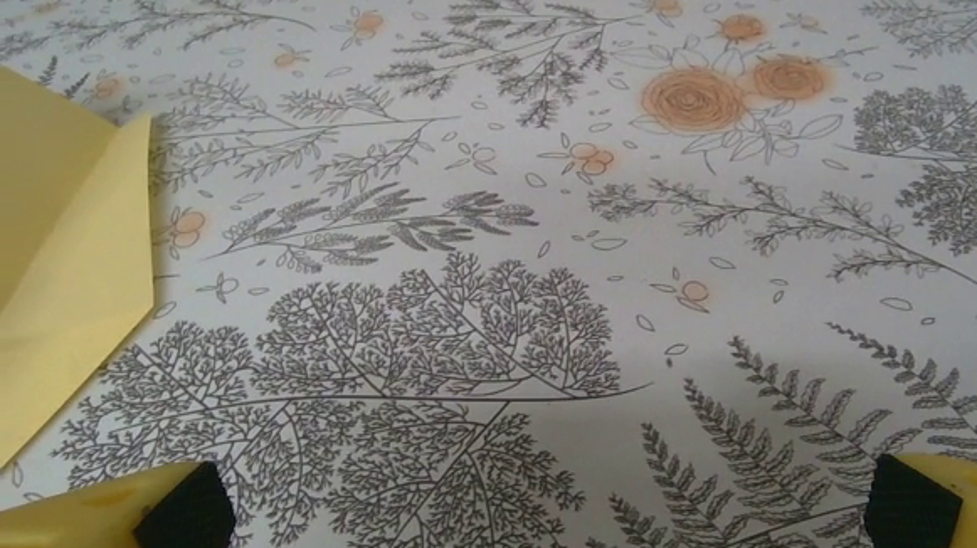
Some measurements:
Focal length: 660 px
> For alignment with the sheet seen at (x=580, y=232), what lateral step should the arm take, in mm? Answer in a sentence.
The lateral move that lines the hand up with the sheet seen at (x=580, y=232) is 12 millimeters to the right.
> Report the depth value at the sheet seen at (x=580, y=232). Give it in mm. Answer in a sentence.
The camera sees the sheet seen at (x=580, y=232) at a depth of 218 millimeters.
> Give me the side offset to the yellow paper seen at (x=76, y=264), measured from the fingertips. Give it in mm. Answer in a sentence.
The lateral offset of the yellow paper seen at (x=76, y=264) from the gripper fingertips is 159 millimeters to the left.
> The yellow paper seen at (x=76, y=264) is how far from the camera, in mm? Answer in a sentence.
The yellow paper seen at (x=76, y=264) appears at a camera distance of 221 millimeters.
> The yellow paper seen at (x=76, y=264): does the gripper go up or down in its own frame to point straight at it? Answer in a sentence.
To aim directly at the yellow paper seen at (x=76, y=264), the end effector must shift, in its own frame, down.
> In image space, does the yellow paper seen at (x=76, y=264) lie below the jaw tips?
No.
